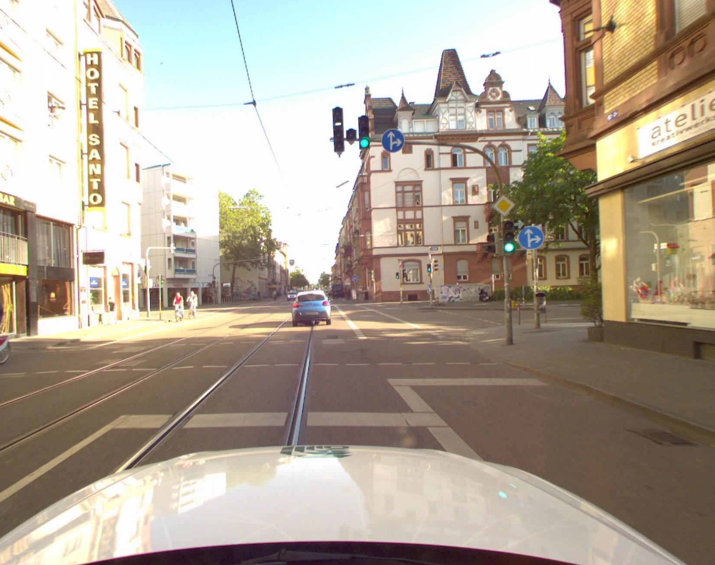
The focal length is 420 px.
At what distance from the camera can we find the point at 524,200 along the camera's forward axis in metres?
34.2

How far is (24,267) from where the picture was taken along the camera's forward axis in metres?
14.9

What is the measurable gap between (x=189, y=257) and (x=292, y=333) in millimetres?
44699

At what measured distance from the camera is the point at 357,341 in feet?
40.5

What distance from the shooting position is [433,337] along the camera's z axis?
13.4 meters

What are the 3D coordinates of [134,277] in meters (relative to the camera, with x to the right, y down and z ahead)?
(-14.12, -0.29, 24.94)

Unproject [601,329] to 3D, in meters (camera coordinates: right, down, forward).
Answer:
(5.37, 1.04, 10.12)

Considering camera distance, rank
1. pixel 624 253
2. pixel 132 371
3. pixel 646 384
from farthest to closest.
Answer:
pixel 624 253 > pixel 132 371 > pixel 646 384

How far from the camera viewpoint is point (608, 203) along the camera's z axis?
9.70 m

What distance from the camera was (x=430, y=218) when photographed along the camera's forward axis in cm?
4465

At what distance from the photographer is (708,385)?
6.12 meters

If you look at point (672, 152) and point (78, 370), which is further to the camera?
point (78, 370)

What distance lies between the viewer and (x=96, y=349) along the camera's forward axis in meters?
11.8

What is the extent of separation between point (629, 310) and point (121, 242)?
24.1 meters

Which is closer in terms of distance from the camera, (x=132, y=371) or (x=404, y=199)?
(x=132, y=371)

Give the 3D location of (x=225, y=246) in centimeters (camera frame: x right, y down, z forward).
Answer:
(-2271, -603, 6895)

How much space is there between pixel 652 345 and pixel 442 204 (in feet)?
122

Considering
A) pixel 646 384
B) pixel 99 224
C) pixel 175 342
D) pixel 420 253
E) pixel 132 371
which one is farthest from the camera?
pixel 420 253

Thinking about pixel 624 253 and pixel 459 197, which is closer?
pixel 624 253

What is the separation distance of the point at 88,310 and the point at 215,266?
43371 mm

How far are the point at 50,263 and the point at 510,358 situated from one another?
1838 cm

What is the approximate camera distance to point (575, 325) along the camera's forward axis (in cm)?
1552

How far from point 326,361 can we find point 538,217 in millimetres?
29992
